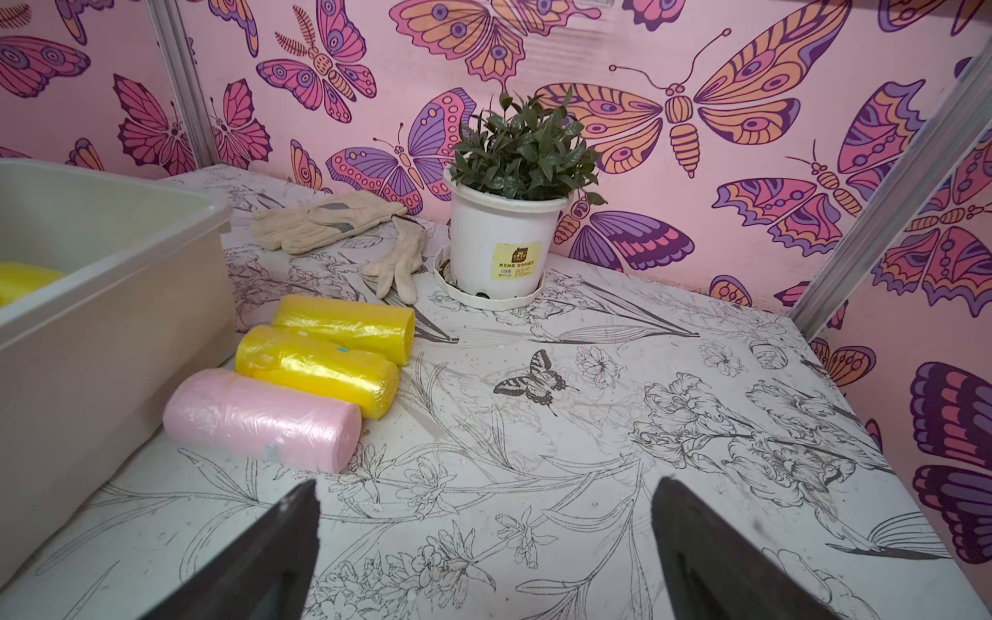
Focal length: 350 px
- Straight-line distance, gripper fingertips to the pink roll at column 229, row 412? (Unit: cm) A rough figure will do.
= 24
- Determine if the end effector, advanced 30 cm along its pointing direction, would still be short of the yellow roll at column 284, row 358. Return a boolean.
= False
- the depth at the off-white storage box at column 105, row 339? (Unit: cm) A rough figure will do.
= 20
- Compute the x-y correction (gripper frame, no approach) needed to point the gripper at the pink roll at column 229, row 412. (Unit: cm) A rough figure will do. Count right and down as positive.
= (-19, 9)
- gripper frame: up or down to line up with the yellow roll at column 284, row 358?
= down
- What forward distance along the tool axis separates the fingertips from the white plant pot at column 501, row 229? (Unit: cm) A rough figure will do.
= 34
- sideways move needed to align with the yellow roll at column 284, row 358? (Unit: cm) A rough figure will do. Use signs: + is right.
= -17
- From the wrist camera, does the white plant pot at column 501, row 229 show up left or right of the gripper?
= right
